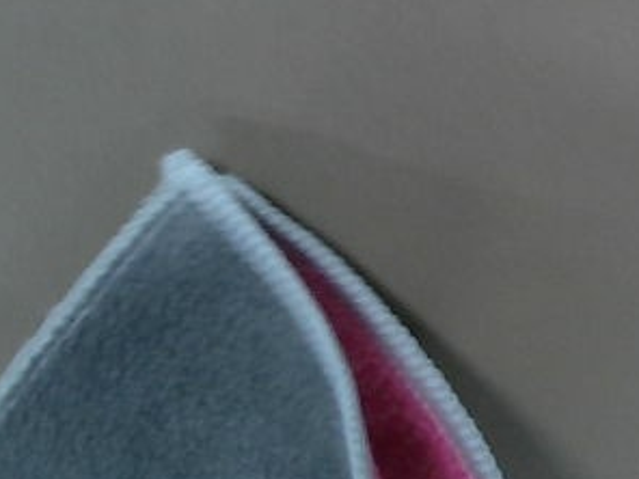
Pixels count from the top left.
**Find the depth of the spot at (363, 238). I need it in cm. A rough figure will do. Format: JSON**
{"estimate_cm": 20}

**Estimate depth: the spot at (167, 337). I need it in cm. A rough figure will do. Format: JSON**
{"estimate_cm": 20}

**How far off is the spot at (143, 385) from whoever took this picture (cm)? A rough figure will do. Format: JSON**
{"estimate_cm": 20}

